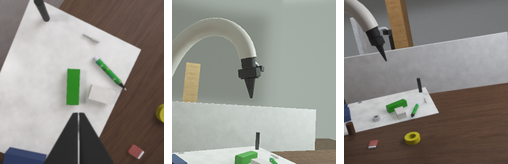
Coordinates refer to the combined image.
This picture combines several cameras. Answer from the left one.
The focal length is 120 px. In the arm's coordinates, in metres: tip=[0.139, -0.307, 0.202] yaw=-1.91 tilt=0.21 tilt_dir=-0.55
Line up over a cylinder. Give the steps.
Cylinder: pixel (41, 8)
Where the gripper would land: (74, 87)
Gap right in the picture ≈ -0.079 m
Gap up in the picture ≈ 0.196 m
Picture right, in the arm's axes = (cos(yaw), sin(yaw)) = (cos(-1.91), sin(-1.91)) = (-0.333, -0.943)
Picture up, in the arm's axes = (-sin(yaw), cos(yaw)) = (0.943, -0.333)
Move = gap right · picture right + gap up · picture up = -0.079 · (-0.333, -0.943) + 0.196 · (0.943, -0.333) = (0.211, 0.009) m
New position = tip + move = (0.139, -0.307) + (0.211, 0.009) = (0.350, -0.298) m
Distance to move = √(0.211² + 0.009²) = 0.211 m
Lined up already (within 0.02 m)? 0.211 ≥ 0.02, so no
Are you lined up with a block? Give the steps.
Block: pixel (73, 86)
Where the gripper would land: (74, 87)
Gap right in the picture ≈ -0.004 m
Gap up in the picture ≈ 0.002 m
Picture right, in the arm's axes = (cos(yaw), sin(yaw)) = (cos(-1.91), sin(-1.91)) = (-0.333, -0.943)
Picture up, in the arm's axes = (-sin(yaw), cos(yaw)) = (0.943, -0.333)
Move = gap right · picture right + gap up · picture up = -0.004 · (-0.333, -0.943) + 0.002 · (0.943, -0.333) = (0.003, 0.003) m
New position = tip + move = (0.139, -0.307) + (0.003, 0.003) = (0.142, -0.304) m
Distance to move = √(0.003² + 0.003²) = 0.004 m
Lined up (within 0.02 m)? 0.004 < 0.02, so yes
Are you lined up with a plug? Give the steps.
Plug: pixel (91, 38)
Where the gripper would land: (74, 87)
Gap right in the picture ≈ 0.052 m
Gap up in the picture ≈ 0.144 m
Picture right, in the arm's axes = (cos(yaw), sin(yaw)) = (cos(-1.91), sin(-1.91)) = (-0.333, -0.943)
Picture up, in the arm's axes = (-sin(yaw), cos(yaw)) = (0.943, -0.333)
Move = gap right · picture right + gap up · picture up = 0.052 · (-0.333, -0.943) + 0.144 · (0.943, -0.333) = (0.118, -0.097) m
New position = tip + move = (0.139, -0.307) + (0.118, -0.097) = (0.257, -0.404) m
Distance to move = √(0.118² + (-0.097)²) = 0.153 m
Lined up (within 0.02 m)? 0.153 ≥ 0.02, so no
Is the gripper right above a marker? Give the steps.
Marker: pixel (108, 71)
Where the gripper would land: (74, 87)
Gap right in the picture ≈ 0.103 m
Gap up in the picture ≈ 0.046 m
Picture right, in the arm's axes = (cos(yaw), sin(yaw)) = (cos(-1.91), sin(-1.91)) = (-0.333, -0.943)
Picture up, in the arm's axes = (-sin(yaw), cos(yaw)) = (0.943, -0.333)
Move = gap right · picture right + gap up · picture up = 0.103 · (-0.333, -0.943) + 0.046 · (0.943, -0.333) = (0.009, -0.112) m
New position = tip + move = (0.139, -0.307) + (0.009, -0.112) = (0.148, -0.419) m
Distance to move = √(0.009² + (-0.112)²) = 0.112 m
Lined up (within 0.02 m)? 0.112 ≥ 0.02, so no
